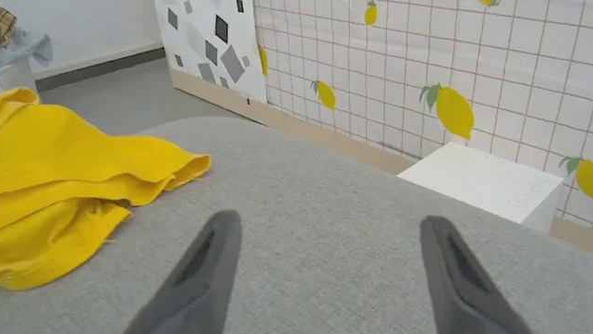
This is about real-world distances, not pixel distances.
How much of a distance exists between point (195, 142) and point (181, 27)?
3.699ft

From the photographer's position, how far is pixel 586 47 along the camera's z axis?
645 mm

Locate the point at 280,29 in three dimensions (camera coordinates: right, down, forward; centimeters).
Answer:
(-3.7, -33.5, 112.6)

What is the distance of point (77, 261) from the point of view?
0.285 m

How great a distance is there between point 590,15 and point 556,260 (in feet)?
1.685

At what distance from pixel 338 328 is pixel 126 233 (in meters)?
0.167

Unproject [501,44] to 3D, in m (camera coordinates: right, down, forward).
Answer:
(0.335, -0.199, 0.738)

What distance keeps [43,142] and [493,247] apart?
0.318 meters

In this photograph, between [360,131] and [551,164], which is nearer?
[551,164]

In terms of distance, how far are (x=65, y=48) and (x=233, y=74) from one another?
0.856 meters

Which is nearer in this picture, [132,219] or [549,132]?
[132,219]

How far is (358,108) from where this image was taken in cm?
103.5

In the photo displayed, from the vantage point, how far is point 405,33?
2.844 feet

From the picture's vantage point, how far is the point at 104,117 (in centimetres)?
151.3

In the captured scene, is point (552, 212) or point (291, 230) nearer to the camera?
point (291, 230)

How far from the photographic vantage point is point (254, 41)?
1.224m

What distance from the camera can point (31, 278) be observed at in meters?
0.271

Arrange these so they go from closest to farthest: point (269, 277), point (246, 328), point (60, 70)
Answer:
point (246, 328), point (269, 277), point (60, 70)

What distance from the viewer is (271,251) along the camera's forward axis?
0.940 feet

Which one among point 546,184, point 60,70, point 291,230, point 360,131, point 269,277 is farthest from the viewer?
point 60,70

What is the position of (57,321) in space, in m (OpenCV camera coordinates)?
(-0.130, 0.084, 0.248)

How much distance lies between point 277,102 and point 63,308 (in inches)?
40.66

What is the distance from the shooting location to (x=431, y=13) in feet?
2.652
